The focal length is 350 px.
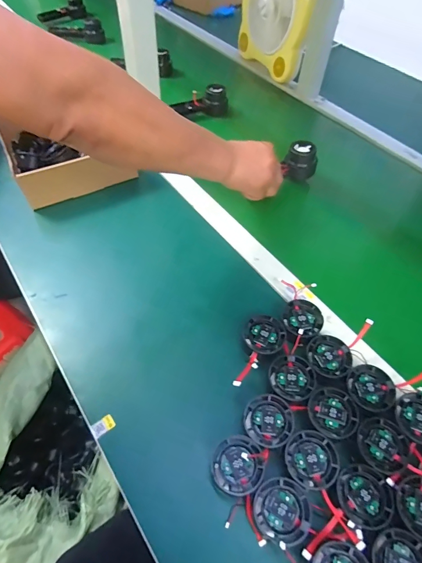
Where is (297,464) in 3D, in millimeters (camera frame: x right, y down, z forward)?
(87, 184, 353)

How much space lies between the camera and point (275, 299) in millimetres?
497

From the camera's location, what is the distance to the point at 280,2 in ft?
2.580

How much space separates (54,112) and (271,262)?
1.163 feet

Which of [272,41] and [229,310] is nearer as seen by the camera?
[229,310]

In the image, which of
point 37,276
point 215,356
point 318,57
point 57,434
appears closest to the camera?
point 215,356

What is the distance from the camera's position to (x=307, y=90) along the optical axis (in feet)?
2.799

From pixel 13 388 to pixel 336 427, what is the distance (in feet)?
2.505

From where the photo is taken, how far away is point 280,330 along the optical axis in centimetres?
43.5

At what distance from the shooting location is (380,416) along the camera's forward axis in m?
0.380

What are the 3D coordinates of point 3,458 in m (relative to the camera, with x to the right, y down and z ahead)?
(-0.460, 0.391, 0.779)

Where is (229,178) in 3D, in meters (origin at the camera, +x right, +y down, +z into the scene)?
(0.027, -0.148, 0.509)

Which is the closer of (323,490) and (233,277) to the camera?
(323,490)

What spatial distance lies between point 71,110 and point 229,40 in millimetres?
1034

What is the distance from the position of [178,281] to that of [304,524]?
334 millimetres

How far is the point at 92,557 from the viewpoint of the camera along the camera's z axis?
41.0 centimetres

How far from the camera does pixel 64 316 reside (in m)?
0.485

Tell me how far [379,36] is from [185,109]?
155.6 cm

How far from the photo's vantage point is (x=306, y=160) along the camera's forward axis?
632 mm

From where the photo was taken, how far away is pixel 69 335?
1.541 ft

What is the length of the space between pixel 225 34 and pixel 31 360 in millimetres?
1124

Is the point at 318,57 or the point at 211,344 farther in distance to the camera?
the point at 318,57

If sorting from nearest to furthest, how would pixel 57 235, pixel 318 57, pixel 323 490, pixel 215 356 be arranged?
1. pixel 323 490
2. pixel 215 356
3. pixel 57 235
4. pixel 318 57
